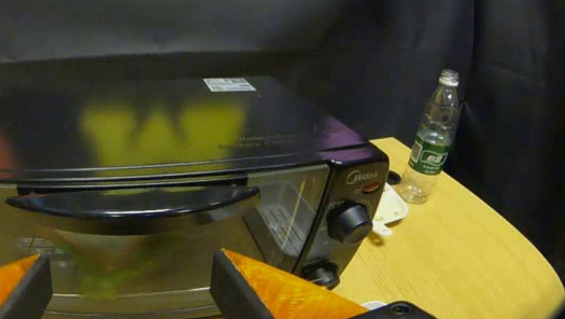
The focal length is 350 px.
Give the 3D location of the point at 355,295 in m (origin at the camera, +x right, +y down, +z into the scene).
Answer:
(0.090, 0.157, 0.330)

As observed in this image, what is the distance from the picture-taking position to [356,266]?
0.37m

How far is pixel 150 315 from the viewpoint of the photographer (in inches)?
9.33

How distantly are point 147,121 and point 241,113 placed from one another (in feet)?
0.24

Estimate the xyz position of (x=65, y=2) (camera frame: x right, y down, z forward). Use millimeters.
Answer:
(-332, -291, 416)

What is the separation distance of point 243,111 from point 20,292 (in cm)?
21.2

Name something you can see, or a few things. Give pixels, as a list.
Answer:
- oven door (121, 246)

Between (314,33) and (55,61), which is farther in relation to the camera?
(314,33)

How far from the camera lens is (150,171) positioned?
16.6 cm

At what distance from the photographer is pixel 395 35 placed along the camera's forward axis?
0.72m

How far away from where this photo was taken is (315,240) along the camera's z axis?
242 millimetres

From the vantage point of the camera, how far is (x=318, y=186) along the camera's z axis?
0.21 meters

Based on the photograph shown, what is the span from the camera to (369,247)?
1.316 feet

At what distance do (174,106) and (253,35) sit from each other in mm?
386

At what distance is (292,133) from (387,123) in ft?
2.15

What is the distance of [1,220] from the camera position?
0.464 ft

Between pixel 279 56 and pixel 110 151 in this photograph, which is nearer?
pixel 110 151
